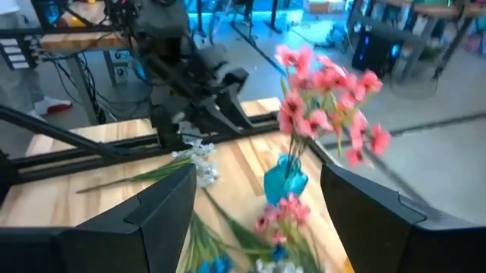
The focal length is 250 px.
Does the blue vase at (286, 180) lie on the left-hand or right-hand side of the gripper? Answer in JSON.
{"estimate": "right"}
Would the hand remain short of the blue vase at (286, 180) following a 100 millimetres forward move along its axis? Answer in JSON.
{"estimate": true}
